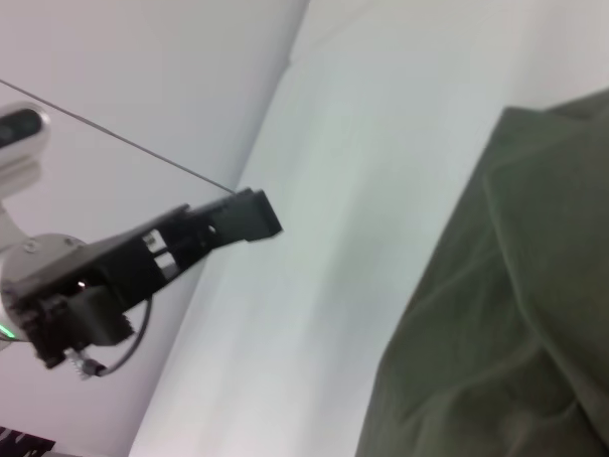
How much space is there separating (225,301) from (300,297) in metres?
0.21

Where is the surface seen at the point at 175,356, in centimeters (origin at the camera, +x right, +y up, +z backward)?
(-17.0, -17.0, -81.2)

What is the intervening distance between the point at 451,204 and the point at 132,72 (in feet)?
1.98

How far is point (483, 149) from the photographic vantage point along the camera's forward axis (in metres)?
0.38

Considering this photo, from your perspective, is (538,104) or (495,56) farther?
(495,56)

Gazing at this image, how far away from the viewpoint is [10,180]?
36.3 centimetres

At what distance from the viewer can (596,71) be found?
1.042 ft

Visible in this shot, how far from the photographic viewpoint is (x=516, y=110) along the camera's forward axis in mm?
357

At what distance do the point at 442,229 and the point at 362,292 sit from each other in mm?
84

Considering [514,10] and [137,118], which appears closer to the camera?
[514,10]

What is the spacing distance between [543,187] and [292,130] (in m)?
0.49

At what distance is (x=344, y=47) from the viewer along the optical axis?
711mm

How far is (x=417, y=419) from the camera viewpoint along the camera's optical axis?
285 millimetres

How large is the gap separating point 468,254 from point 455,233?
0.02 meters

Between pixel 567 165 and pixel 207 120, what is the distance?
66.5cm

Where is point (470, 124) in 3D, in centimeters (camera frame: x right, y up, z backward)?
(11.0, 6.9, -40.3)

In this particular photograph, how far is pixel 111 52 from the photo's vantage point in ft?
2.75

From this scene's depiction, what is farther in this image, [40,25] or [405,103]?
[40,25]

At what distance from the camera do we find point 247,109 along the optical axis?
3.004 ft

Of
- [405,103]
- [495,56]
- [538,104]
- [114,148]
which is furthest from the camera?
[114,148]

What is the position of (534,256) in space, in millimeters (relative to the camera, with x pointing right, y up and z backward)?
(109, -13, -289)

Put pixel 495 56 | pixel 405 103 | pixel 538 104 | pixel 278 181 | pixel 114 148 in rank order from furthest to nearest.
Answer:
1. pixel 114 148
2. pixel 278 181
3. pixel 405 103
4. pixel 495 56
5. pixel 538 104

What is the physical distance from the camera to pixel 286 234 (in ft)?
2.06
